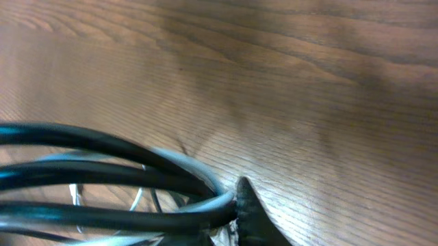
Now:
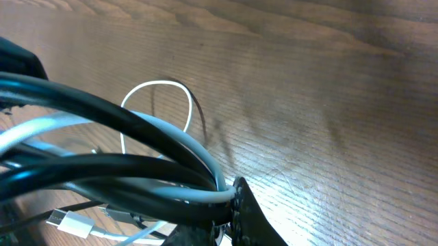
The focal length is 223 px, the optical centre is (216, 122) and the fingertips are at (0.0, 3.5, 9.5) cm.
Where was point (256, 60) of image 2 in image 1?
[232, 85]
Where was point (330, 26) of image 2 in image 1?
[296, 56]
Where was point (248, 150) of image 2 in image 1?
[225, 170]
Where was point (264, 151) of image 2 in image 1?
[241, 171]
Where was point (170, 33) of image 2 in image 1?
[150, 57]
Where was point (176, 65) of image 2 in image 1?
[157, 88]
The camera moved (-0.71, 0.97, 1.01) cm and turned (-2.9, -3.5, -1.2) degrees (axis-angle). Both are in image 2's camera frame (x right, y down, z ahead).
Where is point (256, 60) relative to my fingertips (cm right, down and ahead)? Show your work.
In image 1: (232, 85)
Lens distortion: small
Without the rotation = (232, 85) rotated by (2.9, 3.5, 1.2) degrees = (247, 74)
Disparity in y = 74 - 60 = 14 px
Pixels from centre = 74 - 122 = -48 px
Depth = (focal length × move down - pixels from centre × move ahead) / disparity = (223 × 0.97 - (-48) × 1.01) / 14 = (216.31 - (-48.48)) / 14 = 264.79 / 14 = 18.9 cm
Right of the camera = (x - centre x) × depth / focal length = (256 - 216) × 18.9 / 223 = 3.4 cm
Down from the camera = (y - centre y) × depth / focal length = (60 - 122) × 18.9 / 223 = -5.3 cm
From the fingertips = (right, down, depth) - fingertips = (3.4, -5.3, 18.9) - (0.0, 3.5, 9.5) = (3.4, -8.8, 9.4) cm
Between the fingers? no
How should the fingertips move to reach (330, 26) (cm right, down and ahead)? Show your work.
In image 1: (296, 56)
Lens distortion: small
Without the rotation = (296, 56) rotated by (2.9, 3.5, 1.2) degrees = (315, 44)
Disparity in y = 44 - 26 = 18 px
Pixels from centre = 44 - 122 = -78 px
Depth = (focal length × move down - pixels from centre × move ahead) / disparity = (223 × 0.97 - (-78) × 1.01) / 18 = (216.31 - (-78.78)) / 18 = 295.09 / 18 = 16.4 cm
Right of the camera = (x - centre x) × depth / focal length = (330 - 216) × 16.4 / 223 = 8.4 cm
Down from the camera = (y - centre y) × depth / focal length = (26 - 122) × 16.4 / 223 = -7.1 cm
From the fingertips = (right, down, depth) - fingertips = (8.4, -7.1, 16.4) - (0.0, 3.5, 9.5) = (8.4, -10.6, 6.9) cm
Between the fingers? no
